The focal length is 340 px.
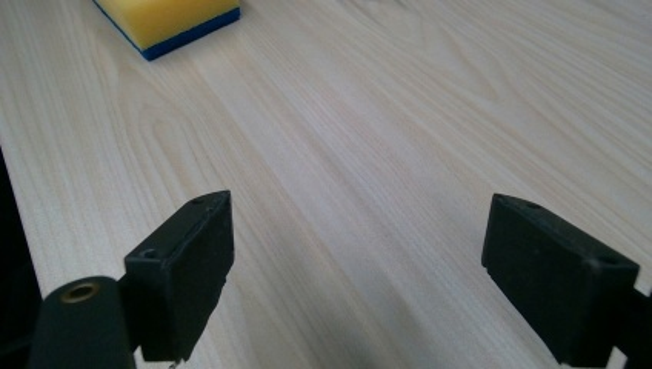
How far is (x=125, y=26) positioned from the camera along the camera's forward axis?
0.19 m

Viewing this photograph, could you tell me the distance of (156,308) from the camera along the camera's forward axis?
0.06m

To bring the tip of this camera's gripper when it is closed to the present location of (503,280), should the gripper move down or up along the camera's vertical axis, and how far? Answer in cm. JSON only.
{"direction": "down", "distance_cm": 1.9}

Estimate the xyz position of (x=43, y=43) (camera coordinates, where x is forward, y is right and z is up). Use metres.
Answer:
(0.211, -0.179, 0.089)

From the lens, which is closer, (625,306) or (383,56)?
(625,306)

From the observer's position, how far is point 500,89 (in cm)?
19.8

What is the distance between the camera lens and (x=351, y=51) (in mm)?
212

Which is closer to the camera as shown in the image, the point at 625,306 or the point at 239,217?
the point at 625,306

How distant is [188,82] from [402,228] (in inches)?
5.81

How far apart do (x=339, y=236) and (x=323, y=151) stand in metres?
0.05

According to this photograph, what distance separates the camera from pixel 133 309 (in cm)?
6.4

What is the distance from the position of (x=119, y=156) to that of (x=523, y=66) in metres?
0.24

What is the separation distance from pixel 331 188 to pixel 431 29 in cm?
13.9

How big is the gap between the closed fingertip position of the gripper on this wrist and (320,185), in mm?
53

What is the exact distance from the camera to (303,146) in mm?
175

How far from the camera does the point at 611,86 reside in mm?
199

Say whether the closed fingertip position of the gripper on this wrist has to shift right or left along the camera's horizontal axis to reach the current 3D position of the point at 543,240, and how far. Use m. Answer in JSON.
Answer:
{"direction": "right", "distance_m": 0.039}

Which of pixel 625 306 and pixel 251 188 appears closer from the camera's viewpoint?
pixel 625 306

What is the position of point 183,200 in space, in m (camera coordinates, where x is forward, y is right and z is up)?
(0.159, -0.067, -0.008)

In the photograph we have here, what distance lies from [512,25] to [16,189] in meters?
0.31

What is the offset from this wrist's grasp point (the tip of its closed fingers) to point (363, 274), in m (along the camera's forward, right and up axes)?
(0.030, 0.007, -0.032)

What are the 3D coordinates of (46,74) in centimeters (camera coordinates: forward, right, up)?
(19.8, -16.6, 6.5)

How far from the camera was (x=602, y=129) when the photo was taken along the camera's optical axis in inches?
7.22

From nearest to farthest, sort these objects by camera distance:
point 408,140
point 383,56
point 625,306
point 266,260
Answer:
1. point 625,306
2. point 266,260
3. point 408,140
4. point 383,56

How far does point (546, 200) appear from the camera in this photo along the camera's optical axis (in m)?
0.16

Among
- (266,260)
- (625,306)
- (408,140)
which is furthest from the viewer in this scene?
(408,140)

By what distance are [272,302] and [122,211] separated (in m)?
0.08
